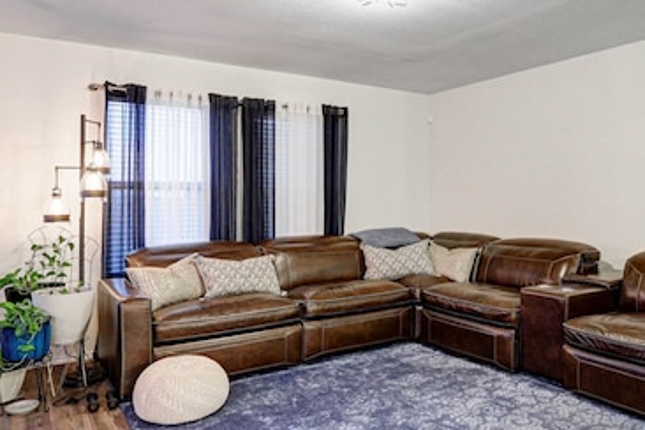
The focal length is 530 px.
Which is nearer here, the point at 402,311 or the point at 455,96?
the point at 402,311

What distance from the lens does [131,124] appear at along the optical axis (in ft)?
15.4

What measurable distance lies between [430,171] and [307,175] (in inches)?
67.1

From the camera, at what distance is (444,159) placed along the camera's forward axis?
6.13m

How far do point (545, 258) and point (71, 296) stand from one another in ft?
11.6

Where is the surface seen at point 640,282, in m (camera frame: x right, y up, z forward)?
(2.27, -0.49, 3.50)

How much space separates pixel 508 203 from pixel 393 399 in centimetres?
266

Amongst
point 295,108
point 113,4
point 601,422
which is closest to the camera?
point 601,422

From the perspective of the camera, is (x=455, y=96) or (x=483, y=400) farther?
(x=455, y=96)

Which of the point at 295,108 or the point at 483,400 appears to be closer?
the point at 483,400

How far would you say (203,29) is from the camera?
4.03m

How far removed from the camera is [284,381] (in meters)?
3.90

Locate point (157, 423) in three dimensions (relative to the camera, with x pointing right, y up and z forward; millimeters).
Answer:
(-905, -1181, 3252)

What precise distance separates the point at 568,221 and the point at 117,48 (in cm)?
420

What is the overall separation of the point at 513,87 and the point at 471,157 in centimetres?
93

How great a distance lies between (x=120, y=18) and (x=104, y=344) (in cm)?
231

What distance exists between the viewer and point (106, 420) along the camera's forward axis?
3.42 m

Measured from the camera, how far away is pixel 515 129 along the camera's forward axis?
5.15 metres

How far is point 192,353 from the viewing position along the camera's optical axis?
3825 millimetres

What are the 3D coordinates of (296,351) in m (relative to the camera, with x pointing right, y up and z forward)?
(-0.17, -1.04, 4.20)

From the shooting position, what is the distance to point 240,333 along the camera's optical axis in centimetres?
399

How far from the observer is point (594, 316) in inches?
133

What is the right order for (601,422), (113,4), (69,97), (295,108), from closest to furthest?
(601,422) → (113,4) → (69,97) → (295,108)
